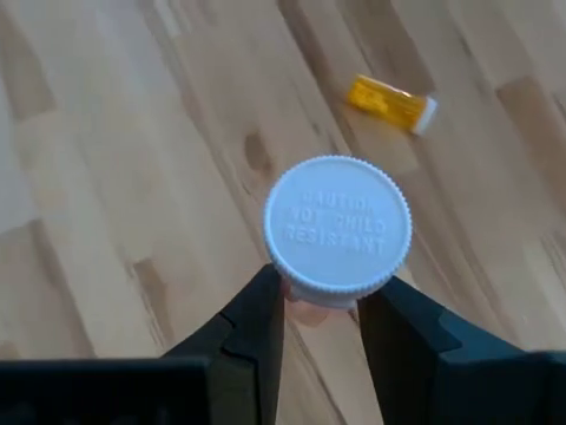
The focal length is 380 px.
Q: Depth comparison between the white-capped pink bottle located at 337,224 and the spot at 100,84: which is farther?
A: The spot at 100,84, I'd say.
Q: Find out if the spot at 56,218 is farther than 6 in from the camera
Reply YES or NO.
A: YES.
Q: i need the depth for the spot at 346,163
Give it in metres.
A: Roughly 0.074 m from the viewpoint.
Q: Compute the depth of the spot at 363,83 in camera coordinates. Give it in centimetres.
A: It's 28.6 cm away.
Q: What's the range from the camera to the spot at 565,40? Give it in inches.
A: The camera is 12.5 in from the spot at 565,40.
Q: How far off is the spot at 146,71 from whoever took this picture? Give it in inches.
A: About 11.2 in.
